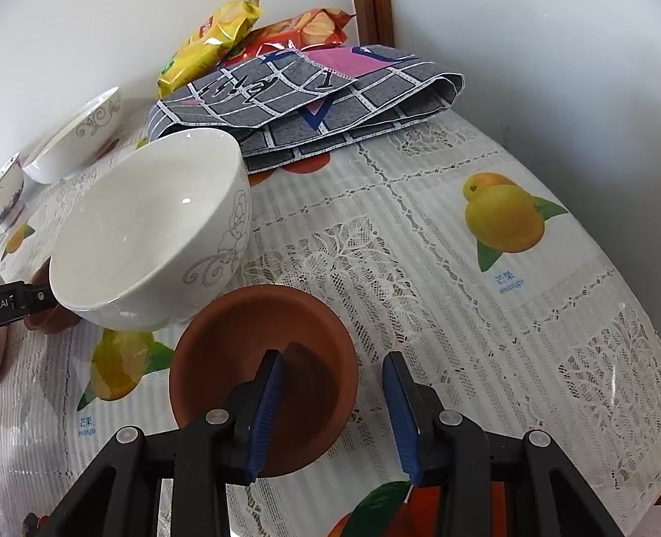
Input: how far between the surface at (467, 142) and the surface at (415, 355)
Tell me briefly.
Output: That's roughly 173 mm.
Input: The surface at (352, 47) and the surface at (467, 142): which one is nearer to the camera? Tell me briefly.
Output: The surface at (467, 142) is nearer.
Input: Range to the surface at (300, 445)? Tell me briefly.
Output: It's roughly 86 mm from the lens.
